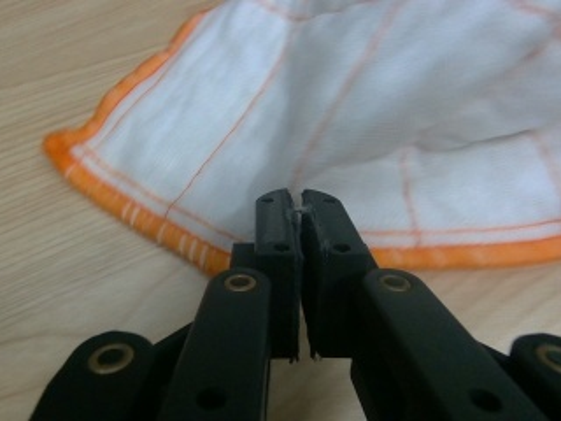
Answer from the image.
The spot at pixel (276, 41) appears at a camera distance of 5.8 in.
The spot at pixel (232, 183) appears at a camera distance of 4.4 in.
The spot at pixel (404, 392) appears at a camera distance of 2.1 in.
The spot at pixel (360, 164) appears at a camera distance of 4.5 in.
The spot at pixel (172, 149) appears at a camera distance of 5.1 in.
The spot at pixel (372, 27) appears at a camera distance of 5.9 in.
